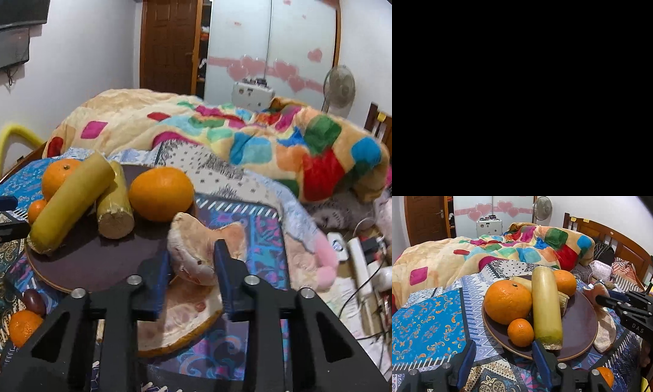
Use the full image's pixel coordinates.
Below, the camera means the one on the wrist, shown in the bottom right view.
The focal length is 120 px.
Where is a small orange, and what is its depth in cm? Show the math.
Position in the image: (520, 332)
Edges: (517, 318), (524, 347)
Size in the image = sqrt((524 - 517)^2 + (347 - 318)^2) = 30 px
True size: about 3.4 cm
Depth = focal length * true size / size in the image = 120 * 3.4 / 30 = 13.6 cm
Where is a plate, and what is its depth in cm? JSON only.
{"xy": [580, 322], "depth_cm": 17.0}
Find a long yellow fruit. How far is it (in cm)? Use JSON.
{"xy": [546, 307], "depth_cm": 13.4}
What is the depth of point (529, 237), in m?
0.728
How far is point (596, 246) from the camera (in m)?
0.748
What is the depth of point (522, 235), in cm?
80.1
